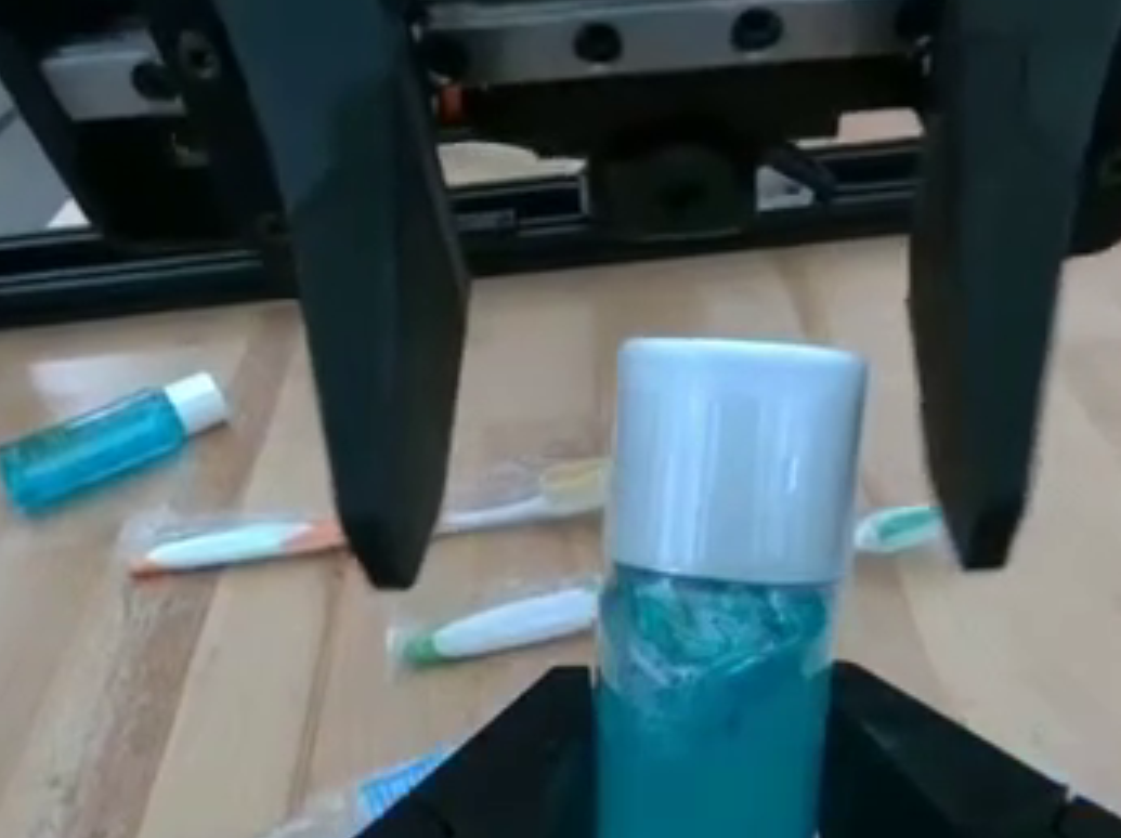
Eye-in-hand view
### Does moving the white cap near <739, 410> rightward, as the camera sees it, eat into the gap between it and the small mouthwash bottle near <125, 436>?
no

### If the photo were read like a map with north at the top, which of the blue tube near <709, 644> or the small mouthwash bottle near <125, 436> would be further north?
the small mouthwash bottle

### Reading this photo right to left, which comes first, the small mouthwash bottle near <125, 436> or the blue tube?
the blue tube

